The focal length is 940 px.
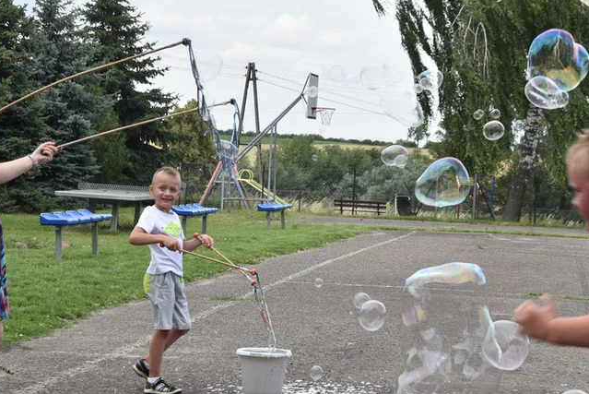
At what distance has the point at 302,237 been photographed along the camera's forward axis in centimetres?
1815

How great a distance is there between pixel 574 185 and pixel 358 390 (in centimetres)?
356

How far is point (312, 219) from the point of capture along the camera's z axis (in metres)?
28.6

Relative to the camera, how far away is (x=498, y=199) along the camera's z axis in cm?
3965

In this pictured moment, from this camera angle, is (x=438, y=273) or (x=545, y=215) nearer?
(x=438, y=273)

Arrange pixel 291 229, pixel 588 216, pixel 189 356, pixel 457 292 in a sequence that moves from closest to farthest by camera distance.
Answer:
pixel 588 216, pixel 457 292, pixel 189 356, pixel 291 229

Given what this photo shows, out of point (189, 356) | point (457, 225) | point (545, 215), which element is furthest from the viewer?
point (545, 215)

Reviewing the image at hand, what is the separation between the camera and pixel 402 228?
24.8 metres

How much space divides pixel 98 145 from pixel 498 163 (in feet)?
42.0

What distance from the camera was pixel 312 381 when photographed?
19.8 feet

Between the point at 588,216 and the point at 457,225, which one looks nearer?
the point at 588,216

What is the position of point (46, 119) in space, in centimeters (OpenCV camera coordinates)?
(-736, -230, 2772)

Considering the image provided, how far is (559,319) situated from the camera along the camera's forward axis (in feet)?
7.62

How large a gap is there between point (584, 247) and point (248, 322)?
43.3ft

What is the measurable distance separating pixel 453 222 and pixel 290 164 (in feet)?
70.8

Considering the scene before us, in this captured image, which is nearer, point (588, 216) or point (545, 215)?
point (588, 216)

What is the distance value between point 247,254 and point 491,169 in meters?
14.0

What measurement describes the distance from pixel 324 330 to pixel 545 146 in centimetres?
2452

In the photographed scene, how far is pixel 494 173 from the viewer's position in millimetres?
27564

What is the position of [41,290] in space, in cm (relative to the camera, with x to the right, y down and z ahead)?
(-249, 92, 921)

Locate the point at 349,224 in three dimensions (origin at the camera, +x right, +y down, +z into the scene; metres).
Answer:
(1.48, 0.74, 25.51)

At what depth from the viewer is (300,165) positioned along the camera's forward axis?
50451mm

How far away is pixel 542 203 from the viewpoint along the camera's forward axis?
3952 centimetres
